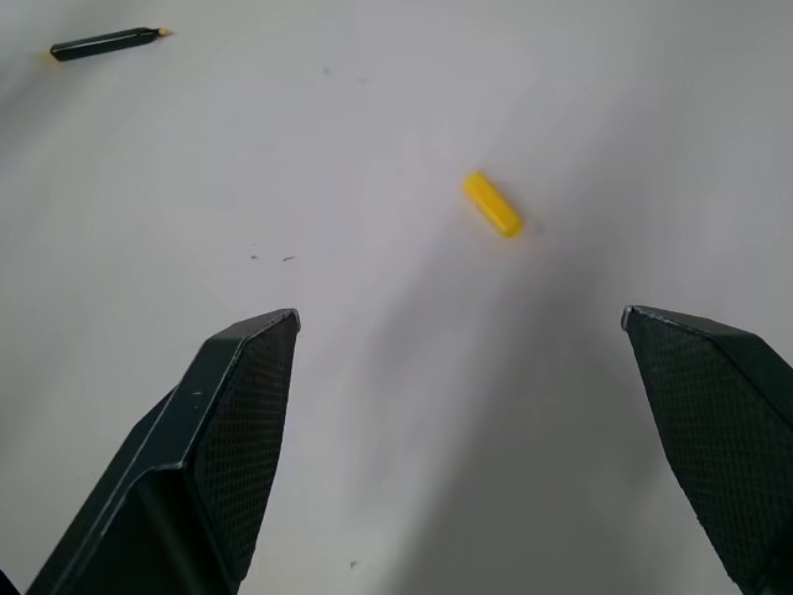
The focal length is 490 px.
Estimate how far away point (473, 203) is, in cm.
22.0
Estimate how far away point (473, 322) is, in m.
0.192
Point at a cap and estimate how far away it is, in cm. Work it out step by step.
Location: (491, 203)
Endpoints: (467, 176), (519, 233)
Apparent span = √((519 − 467)² + (233 − 176)²) = 77 px
Real span ≈ 3.5 cm
Distance = focal length × real span / apparent span = 490 × 3.5 / 77 = 22.3 cm
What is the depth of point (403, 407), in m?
0.181
